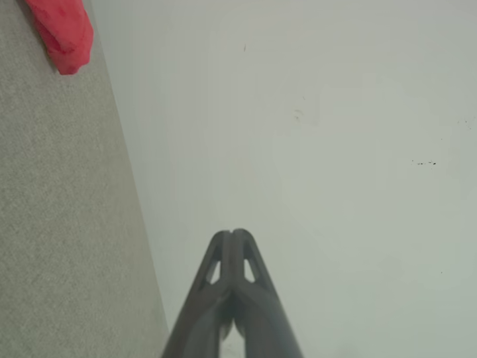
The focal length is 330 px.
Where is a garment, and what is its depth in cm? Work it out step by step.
Location: (60, 28)
Edges: (39, 34), (87, 14)
Span in the image = sqrt((87 - 39)**2 + (34 - 14)**2) = 52 px
Actual span ~ 3.3 cm
Depth = focal length * actual span / span in the image = 330 * 3.3 / 52 = 20.9 cm
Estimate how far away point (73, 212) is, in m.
0.242
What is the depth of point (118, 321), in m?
0.316
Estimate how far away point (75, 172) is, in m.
0.245
